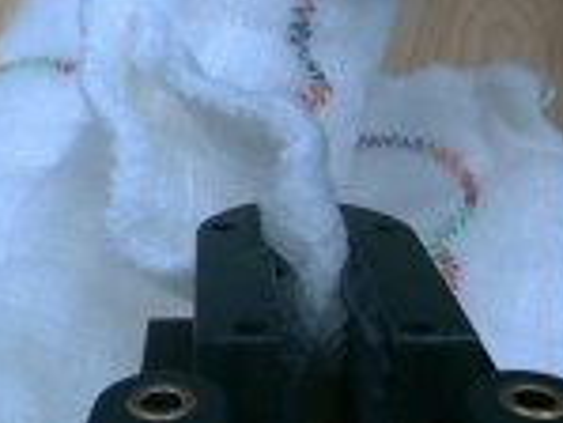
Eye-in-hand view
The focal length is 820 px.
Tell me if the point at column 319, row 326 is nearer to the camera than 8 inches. yes
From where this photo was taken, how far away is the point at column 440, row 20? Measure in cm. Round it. Depth: 25 centimetres.
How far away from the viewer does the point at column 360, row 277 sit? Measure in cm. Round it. The camera is 9 centimetres from the point at column 360, row 277.
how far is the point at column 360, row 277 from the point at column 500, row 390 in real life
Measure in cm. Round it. ~2 centimetres
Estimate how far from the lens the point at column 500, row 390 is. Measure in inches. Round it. Roughly 3 inches from the viewpoint.
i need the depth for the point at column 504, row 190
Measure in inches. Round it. The depth is 8 inches.
